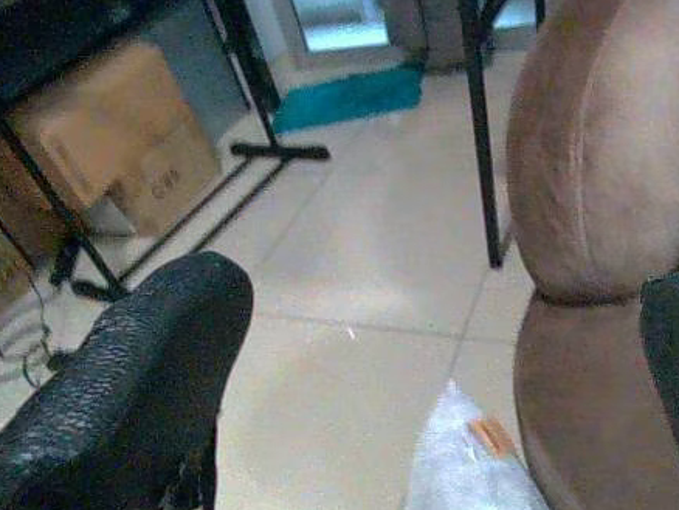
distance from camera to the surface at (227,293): 97 millimetres
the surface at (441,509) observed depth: 535 millimetres
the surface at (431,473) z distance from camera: 567 millimetres
